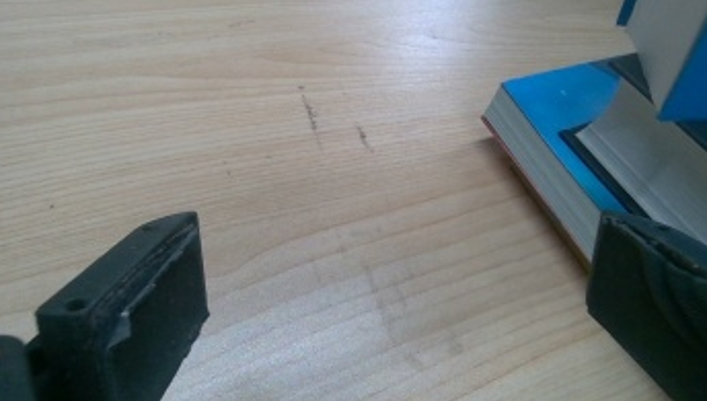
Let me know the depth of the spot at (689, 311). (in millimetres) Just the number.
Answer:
70
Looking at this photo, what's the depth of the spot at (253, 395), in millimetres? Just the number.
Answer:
146
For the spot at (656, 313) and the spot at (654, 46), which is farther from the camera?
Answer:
spot at (654, 46)
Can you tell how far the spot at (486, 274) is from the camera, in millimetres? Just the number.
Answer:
180
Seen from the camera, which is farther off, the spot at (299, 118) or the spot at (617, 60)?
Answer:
spot at (299, 118)
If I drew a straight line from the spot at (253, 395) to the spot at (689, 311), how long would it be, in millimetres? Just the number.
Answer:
124
